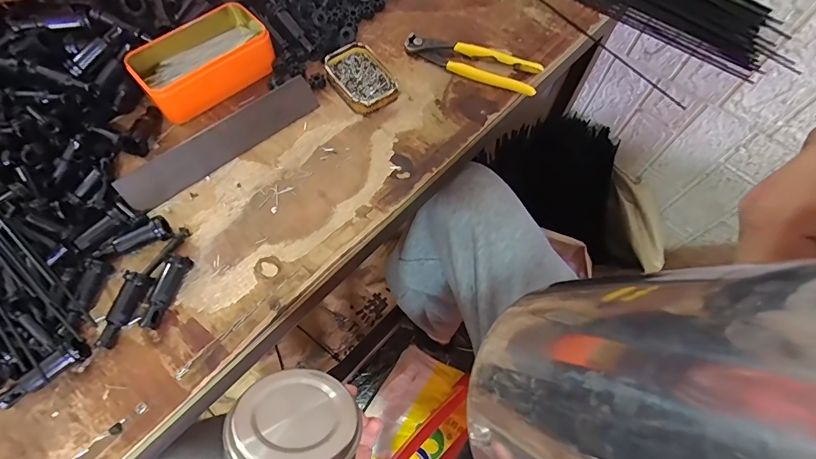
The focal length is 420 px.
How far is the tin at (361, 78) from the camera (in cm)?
48.6
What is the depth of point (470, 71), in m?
0.501
